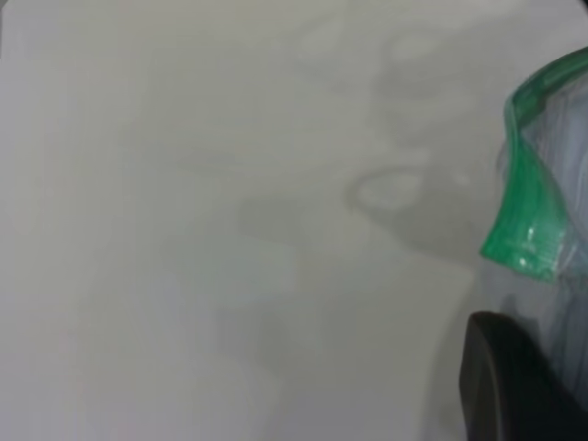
(1) If I'm looking through this camera, how far away is the point at (x=253, y=271)?
Options: 19.6 centimeters | 37.1 centimeters
Solution: 37.1 centimeters
(2) Along the optical axis, what's the offset from the point at (x=383, y=236) to the point at (x=197, y=62)?
Options: 6.3 centimeters | 12.5 centimeters
Solution: 12.5 centimeters
(3) Of the point at (x=257, y=365) and the point at (x=128, y=73), which sits deeper in the scene?
Options: the point at (x=257, y=365) | the point at (x=128, y=73)
Solution: the point at (x=128, y=73)
(4) Which lies at a shorter distance from the camera: the point at (x=279, y=208) or the point at (x=393, y=36)?
Options: the point at (x=279, y=208) | the point at (x=393, y=36)
Solution: the point at (x=279, y=208)
